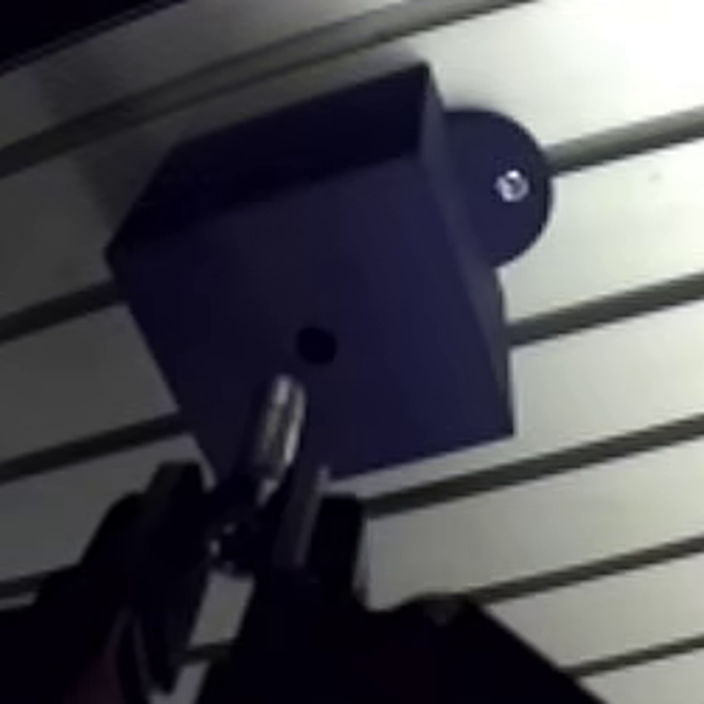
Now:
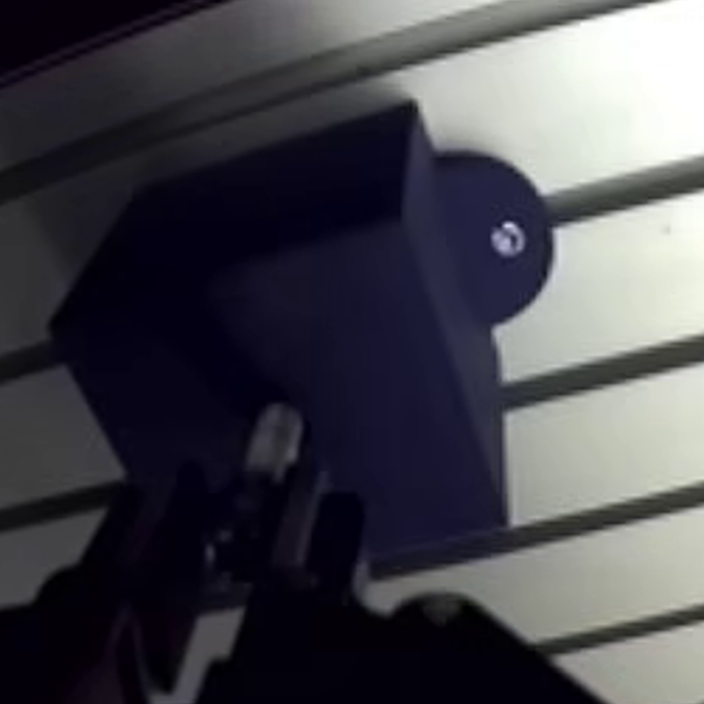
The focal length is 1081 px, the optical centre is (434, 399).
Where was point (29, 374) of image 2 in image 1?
[71, 319]
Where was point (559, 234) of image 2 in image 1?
[557, 182]
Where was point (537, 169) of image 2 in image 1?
[536, 124]
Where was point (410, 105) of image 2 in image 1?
[423, 66]
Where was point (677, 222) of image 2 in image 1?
[665, 171]
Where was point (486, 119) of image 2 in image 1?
[491, 78]
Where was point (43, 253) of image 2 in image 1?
[87, 204]
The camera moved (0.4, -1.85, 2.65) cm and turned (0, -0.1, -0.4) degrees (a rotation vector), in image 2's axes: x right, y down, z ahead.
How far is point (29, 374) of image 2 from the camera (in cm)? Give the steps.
Match in image 1: (71, 319)
Lens distortion: too large to triangulate
Depth ≈ 29.2 cm
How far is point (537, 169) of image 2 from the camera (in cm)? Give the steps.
Match in image 1: (536, 124)
Lens distortion: too large to triangulate
Depth ≈ 25.7 cm
